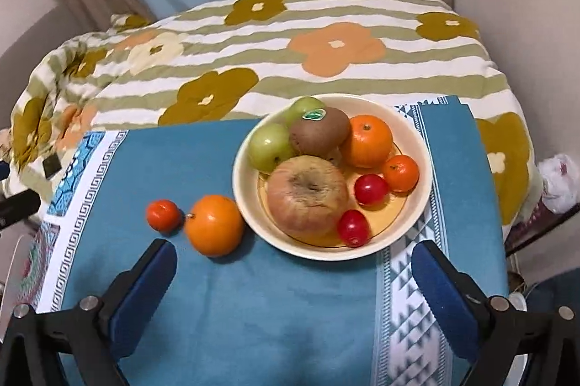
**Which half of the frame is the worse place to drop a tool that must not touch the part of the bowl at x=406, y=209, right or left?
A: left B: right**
B

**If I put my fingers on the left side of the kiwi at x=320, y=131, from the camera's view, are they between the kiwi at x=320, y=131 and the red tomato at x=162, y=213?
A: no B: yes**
B

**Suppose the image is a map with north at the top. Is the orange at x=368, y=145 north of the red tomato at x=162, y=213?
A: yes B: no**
A

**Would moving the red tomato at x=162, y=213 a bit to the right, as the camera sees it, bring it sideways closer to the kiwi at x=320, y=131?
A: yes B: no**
A

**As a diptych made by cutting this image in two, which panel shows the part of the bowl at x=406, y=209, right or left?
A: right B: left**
A

